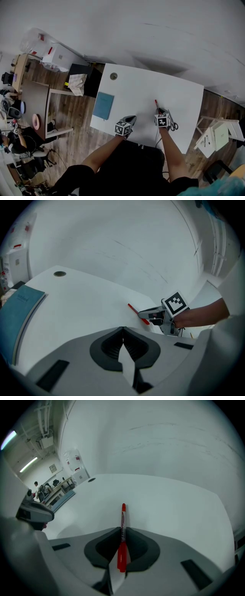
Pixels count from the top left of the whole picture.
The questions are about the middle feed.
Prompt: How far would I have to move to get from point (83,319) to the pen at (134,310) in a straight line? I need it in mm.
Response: They're about 228 mm apart.

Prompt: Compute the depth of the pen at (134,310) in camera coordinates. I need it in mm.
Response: I'd say 290 mm.

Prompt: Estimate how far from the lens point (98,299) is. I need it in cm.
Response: It's about 22.9 cm away.

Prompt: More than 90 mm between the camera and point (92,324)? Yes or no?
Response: yes

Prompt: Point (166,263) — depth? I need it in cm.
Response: It's about 61.7 cm away.

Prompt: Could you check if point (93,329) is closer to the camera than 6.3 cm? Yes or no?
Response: no

